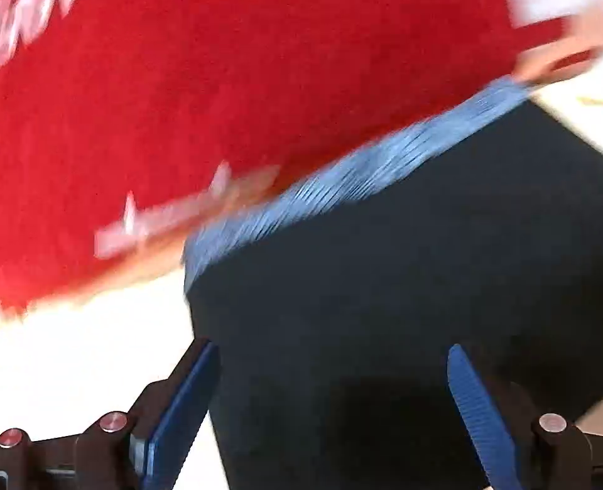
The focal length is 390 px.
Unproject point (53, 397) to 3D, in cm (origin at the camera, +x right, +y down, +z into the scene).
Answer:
(-26.3, 16.0, 32.6)

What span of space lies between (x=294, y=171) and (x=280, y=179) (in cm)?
1.4

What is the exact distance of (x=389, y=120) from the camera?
1.010 ft

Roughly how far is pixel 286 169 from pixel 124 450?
277 mm

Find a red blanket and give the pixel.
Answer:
[203, 21]

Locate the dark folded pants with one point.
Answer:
[429, 291]

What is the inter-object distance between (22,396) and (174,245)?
0.878ft

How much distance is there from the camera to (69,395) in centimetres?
32.2

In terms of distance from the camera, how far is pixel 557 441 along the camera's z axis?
0.204 feet

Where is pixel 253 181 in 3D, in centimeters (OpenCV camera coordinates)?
(-4.1, -5.3, 32.6)

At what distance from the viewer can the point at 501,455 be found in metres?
0.071

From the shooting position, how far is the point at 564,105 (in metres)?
0.290

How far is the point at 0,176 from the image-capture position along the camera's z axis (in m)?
0.252

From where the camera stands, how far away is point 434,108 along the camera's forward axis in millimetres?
305

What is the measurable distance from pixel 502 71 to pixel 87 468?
37.0cm

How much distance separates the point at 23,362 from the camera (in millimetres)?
354
